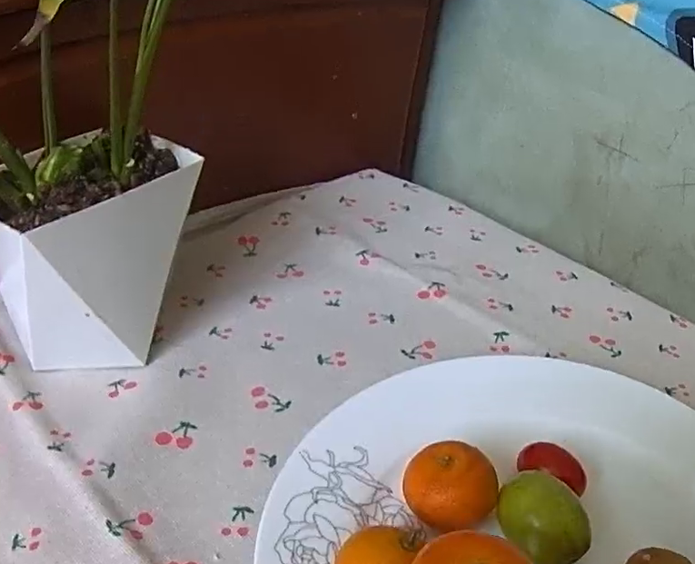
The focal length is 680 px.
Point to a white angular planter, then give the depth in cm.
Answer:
(84, 264), 25.4 cm

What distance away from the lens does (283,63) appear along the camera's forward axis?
38.9cm

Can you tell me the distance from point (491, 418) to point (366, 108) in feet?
0.854

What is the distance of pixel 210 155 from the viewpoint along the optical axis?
39.1 centimetres

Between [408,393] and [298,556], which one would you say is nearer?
[298,556]

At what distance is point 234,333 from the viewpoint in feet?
1.052

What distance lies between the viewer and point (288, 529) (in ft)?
0.684

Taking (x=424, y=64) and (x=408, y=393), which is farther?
(x=424, y=64)

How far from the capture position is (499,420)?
263 mm

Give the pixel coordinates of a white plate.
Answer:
[657, 427]

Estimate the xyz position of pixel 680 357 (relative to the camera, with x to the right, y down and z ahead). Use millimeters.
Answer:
(168, 34, 314)

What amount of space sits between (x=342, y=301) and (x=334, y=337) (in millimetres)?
31

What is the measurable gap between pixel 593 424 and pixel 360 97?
10.79 inches

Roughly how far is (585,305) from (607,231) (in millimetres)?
91

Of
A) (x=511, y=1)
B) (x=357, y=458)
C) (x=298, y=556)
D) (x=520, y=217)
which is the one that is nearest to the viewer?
(x=298, y=556)

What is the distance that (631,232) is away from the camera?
1.318ft

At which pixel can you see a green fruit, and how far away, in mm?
[543, 518], 199 mm

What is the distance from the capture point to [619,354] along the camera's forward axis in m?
0.314

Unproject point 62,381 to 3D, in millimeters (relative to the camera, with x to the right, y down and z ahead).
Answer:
(-132, 39, 290)

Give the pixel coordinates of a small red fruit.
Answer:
[551,463]

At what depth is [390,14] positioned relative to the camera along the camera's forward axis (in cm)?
42.0
